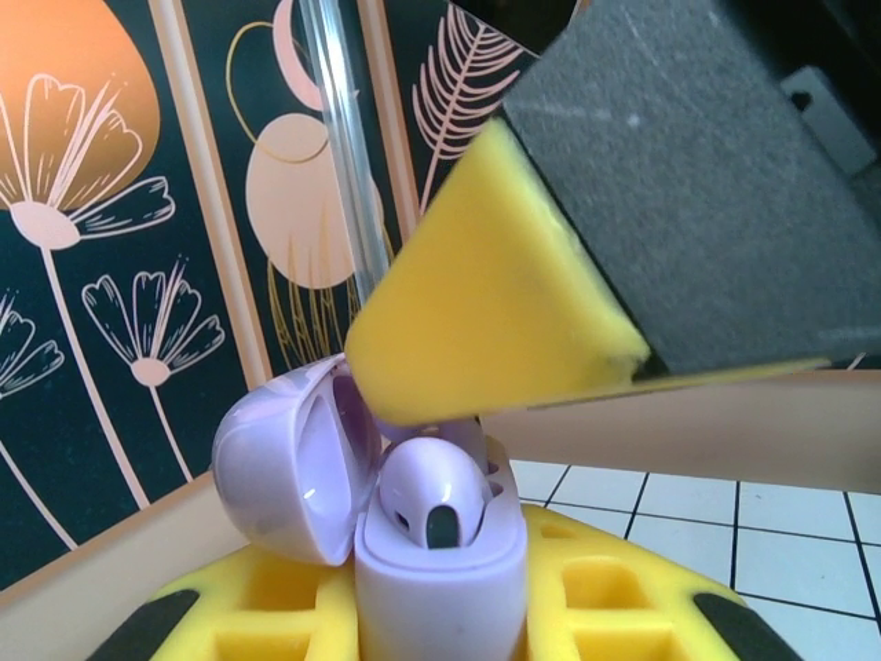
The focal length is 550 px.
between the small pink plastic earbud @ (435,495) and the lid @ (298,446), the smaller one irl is the small pink plastic earbud.
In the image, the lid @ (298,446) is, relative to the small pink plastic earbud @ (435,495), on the left.
